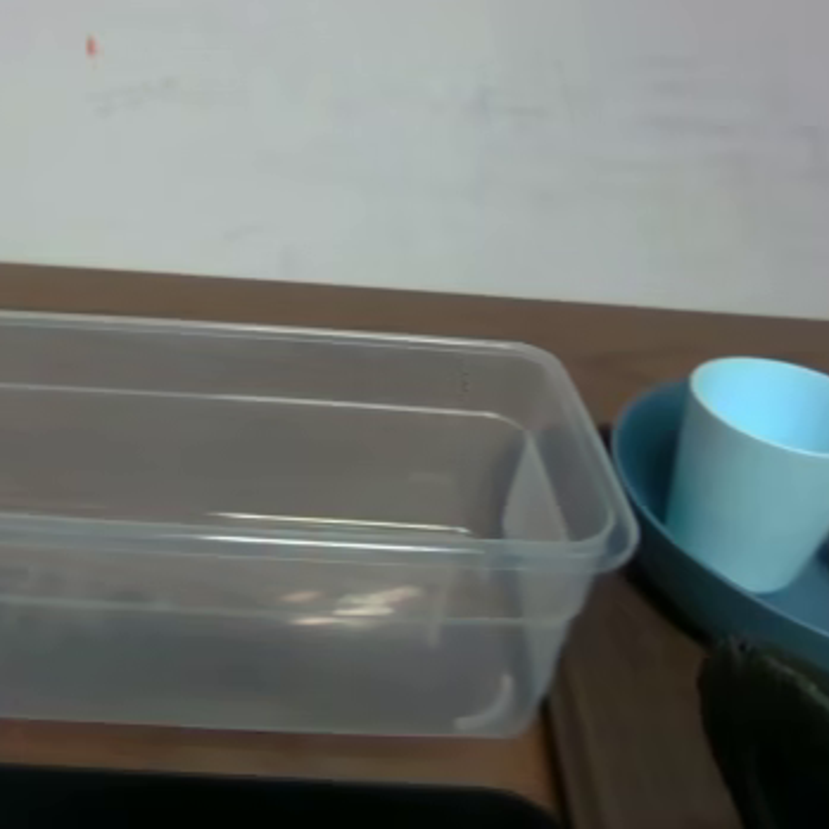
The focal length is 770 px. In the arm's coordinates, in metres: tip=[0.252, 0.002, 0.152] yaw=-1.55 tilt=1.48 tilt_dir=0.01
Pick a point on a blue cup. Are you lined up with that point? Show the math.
Blue cup: at (773, 469)
Where the gripper would land if lowered straight down: below the image
Error right in the image ~ 0.172 m
Error up in the image ~ 0.170 m
Image right, in the arm's axes = (cos(yaw), sin(yaw)) = (cos(-1.55), sin(-1.55)) = (0.021, -1.000)
Image up, in the arm's axes = (-sin(yaw), cos(yaw)) = (1.000, 0.021)
Move = error right * image right + error up * image up = 0.172 * (0.021, -1.000) + 0.170 * (1.000, 0.021) = (0.174, -0.168) m
New position = tip + move = (0.252, 0.002) + (0.174, -0.168) = (0.426, -0.166) m
Distance to move = sqrt(0.174**2 + (-0.168)**2) = 0.242 m
Lined up (within 0.02 m)? 0.242 >= 0.02, so no
